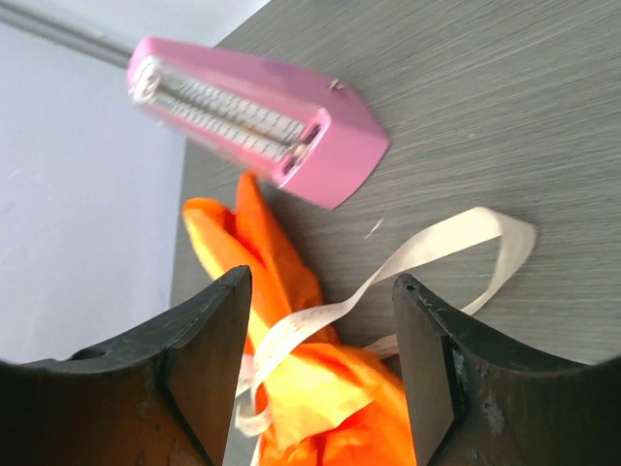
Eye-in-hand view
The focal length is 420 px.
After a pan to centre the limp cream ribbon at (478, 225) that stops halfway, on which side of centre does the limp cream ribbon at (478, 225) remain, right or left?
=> right
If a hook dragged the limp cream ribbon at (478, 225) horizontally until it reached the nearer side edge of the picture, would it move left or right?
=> right
